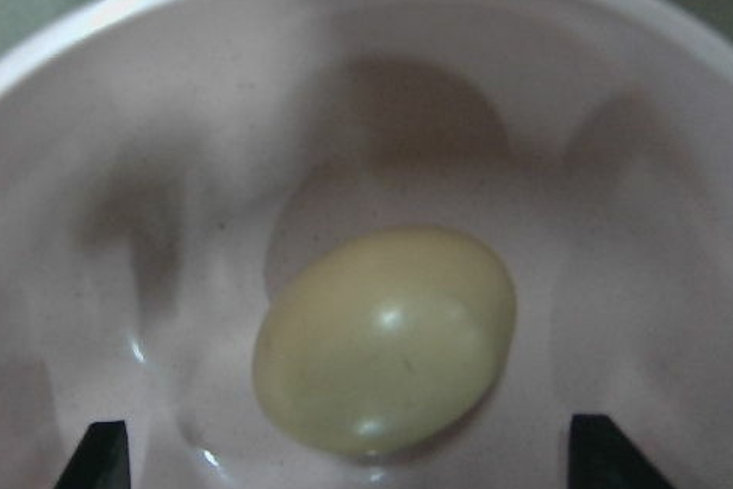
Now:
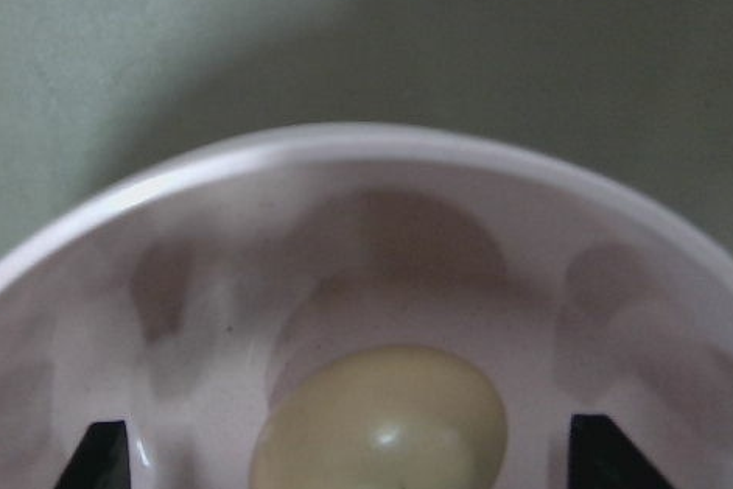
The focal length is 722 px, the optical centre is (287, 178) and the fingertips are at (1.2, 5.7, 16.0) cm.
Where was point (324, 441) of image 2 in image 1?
[325, 326]
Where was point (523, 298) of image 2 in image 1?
[527, 168]
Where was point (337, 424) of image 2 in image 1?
[337, 308]
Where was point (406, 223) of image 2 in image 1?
[398, 96]
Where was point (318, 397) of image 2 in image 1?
[316, 285]
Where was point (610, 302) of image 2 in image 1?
[621, 162]
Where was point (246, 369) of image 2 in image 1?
[243, 268]
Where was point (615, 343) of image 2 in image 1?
[627, 205]
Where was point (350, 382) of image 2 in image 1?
[349, 265]
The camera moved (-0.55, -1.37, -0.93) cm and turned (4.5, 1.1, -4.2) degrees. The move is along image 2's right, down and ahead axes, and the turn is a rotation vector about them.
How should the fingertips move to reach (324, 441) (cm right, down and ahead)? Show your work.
Same point in image 1: (325, 326)
Lens distortion: small
Corrected for the turn = (325, 326) rotated by (-4.5, -1.1, 4.2) degrees = (298, 388)
Parallax in y = 388 − 441 = -53 px
Pixels from centre = 388 − 178 = 210 px
Depth = (focal length × move down − pixels from centre × move ahead) ÷ parallax = (722 × (-1.37) − 210 × (-0.93)) ÷ (-53) = (-989.14 − (-195.3)) ÷ (-53) = -793.84 ÷ (-53) = 15.0 cm
Right of the camera = (x − centre x) × depth ÷ focal length = (324 − 287) × 15.0 ÷ 722 = 0.8 cm
Down from the camera = (y − centre y) × depth ÷ focal length = (441 − 178) × 15.0 ÷ 722 = 5.5 cm
From the fingertips = (right, down, depth) − fingertips = (0.8, 5.5, 15.0) − (1.2, 5.7, 16.0) = (-0.4, -0.2, -1.0) cm
Would closing now pinch that exact spot? yes
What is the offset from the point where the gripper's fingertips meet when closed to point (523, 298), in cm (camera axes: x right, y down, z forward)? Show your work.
Same point in image 1: (527, 168)
Lens distortion: small
Corrected for the turn = (527, 168) rotated by (-4.5, -1.1, 4.2) degrees = (510, 242)
Parallax in y = 242 − 298 = -56 px
Pixels from centre = 242 − 178 = 64 px
Depth = (focal length × move down − pixels from centre × move ahead) ÷ parallax = (722 × (-1.37) − 64 × (-0.93)) ÷ (-56) = (-989.14 − (-59.52)) ÷ (-56) = -929.62 ÷ (-56) = 16.6 cm
Right of the camera = (x − centre x) × depth ÷ focal length = (523 − 287) × 16.6 ÷ 722 = 5.4 cm
Down from the camera = (y − centre y) × depth ÷ focal length = (298 − 178) × 16.6 ÷ 722 = 2.8 cm
From the fingertips = (right, down, depth) − fingertips = (5.4, 2.8, 16.6) − (1.2, 5.7, 16.0) = (4.2, -2.9, 0.6) cm
Would closing now pinch that exact spot? no
